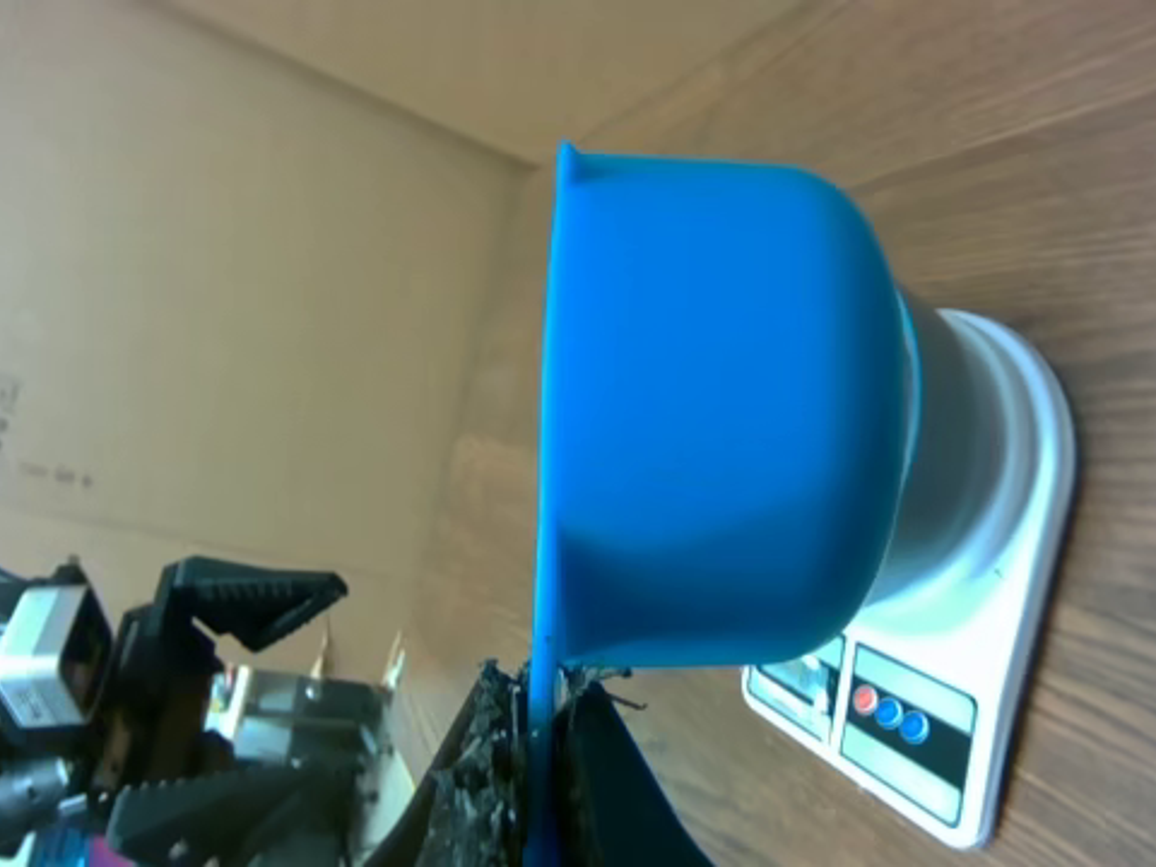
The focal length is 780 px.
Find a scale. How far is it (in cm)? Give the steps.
Location: (899, 699)
Edge pixels: (854, 780), (1040, 356)
Apparent span = √((1040 − 854)² + (780 − 356)²) = 463 px
Physical span ≈ 20.4 cm
Distance from the camera = focal length × physical span / apparent span = 780 × 20.4 / 463 = 34.4 cm
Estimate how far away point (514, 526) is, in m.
0.82
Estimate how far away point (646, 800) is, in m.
0.06
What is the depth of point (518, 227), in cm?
105.8
